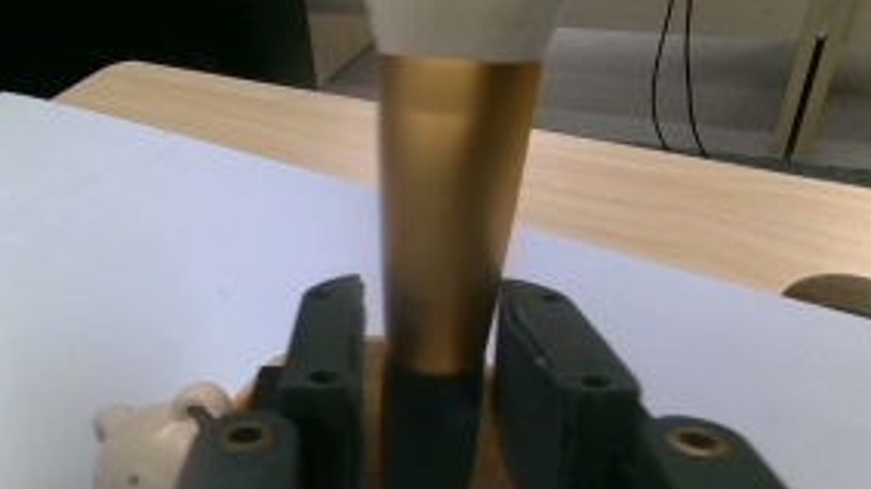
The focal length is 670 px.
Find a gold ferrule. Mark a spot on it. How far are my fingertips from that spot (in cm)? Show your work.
Where the fingertips would meet: at (424, 333), depth ≈ 11.2 cm
Gold ferrule: at (457, 103), depth ≈ 7.2 cm
Ahead = object depth - fingertip depth = 7.2 - 11.2 = -4.0 cm
Right of the fingertips ≈ 0.0 cm
Down from the fingertips ≈ -2.7 cm
Total distance = sqrt(ahead^2 + right^2 + down^2) = sqrt((-4.0)^2 + 0.0^2 + (-2.7)^2) = 4.8 cm
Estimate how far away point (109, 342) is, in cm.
27.7
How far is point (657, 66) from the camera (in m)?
1.310
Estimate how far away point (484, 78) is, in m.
0.072
